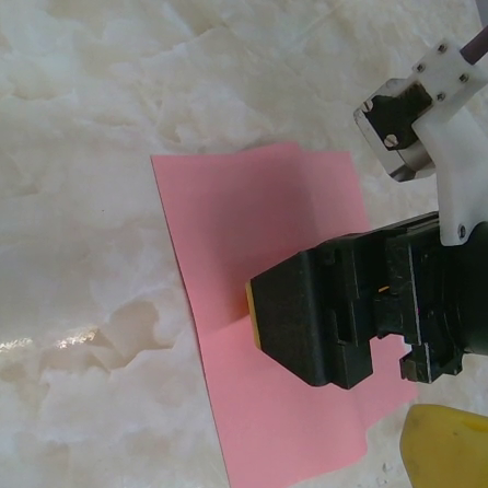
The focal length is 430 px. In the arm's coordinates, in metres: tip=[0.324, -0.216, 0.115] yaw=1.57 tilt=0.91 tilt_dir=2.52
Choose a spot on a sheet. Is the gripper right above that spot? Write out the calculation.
Sheet: pixel (281, 208)
Going straight down, the gripper lands at: (40, 399)
Gap right in the picture ≈ 0.139 m
Gap up in the picture ≈ 0.112 m
Picture right, in the arm's axes = (cos(yaw), sin(yaw)) = (cos(1.57), sin(1.57)) = (0.001, 1.000)
Picture up, in the arm's axes = (-sin(yaw), cos(yaw)) = (-1.000, 0.001)
Move = gap right × picture right + gap up × picture up = 0.139 × (0.001, 1.000) + 0.112 × (-1.000, 0.001) = (-0.112, 0.139) m
New position = tip + move = (0.324, -0.216) + (-0.112, 0.139) = (0.212, -0.077) m
Distance to move = √((-0.112)² + 0.139²) = 0.179 m
Lined up (within 0.02 m)? 0.179 ≥ 0.02, so no
